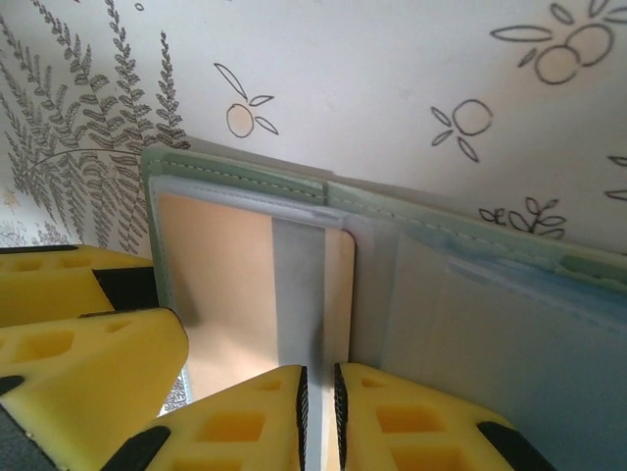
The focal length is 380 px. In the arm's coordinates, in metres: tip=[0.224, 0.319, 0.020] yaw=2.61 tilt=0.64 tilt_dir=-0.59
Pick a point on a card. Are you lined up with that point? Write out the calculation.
Card: at (212, 285)
Spot straight below the gripper: (321, 381)
Offset right in the image ≈ -0.033 m
Offset up in the image ≈ 0.018 m
Image right, in the arm's axes = (cos(yaw), sin(yaw)) = (cos(2.61), sin(2.61)) = (-0.862, 0.507)
Image up, in the arm's axes = (-sin(yaw), cos(yaw)) = (-0.507, -0.862)
Move = offset right · image right + offset up · image up = -0.033 · (-0.862, 0.507) + 0.018 · (-0.507, -0.862) = (0.019, -0.032) m
Goal = tip + move = (0.224, 0.319) + (0.019, -0.032) = (0.243, 0.287) m
Distance to move = √(0.019² + (-0.032)²) = 0.037 m
Lined up (within 0.02 m)? 0.037 ≥ 0.02, so no
